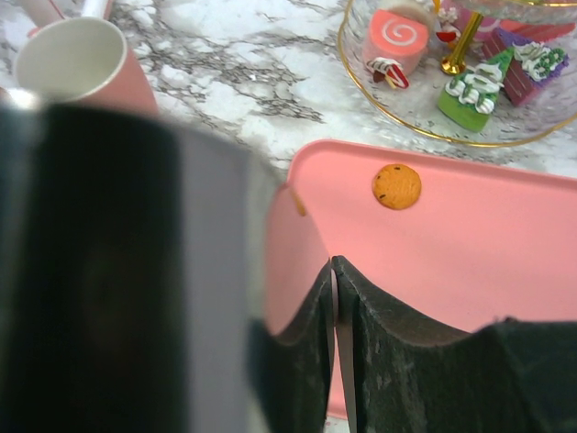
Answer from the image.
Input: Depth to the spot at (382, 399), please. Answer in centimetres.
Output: 6.4 centimetres
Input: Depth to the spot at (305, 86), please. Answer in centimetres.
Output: 36.8 centimetres
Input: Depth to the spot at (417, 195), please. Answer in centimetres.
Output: 30.8 centimetres
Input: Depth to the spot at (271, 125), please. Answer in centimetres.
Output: 35.2 centimetres
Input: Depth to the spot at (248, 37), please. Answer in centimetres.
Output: 39.8 centimetres
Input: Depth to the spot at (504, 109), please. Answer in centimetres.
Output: 34.7 centimetres
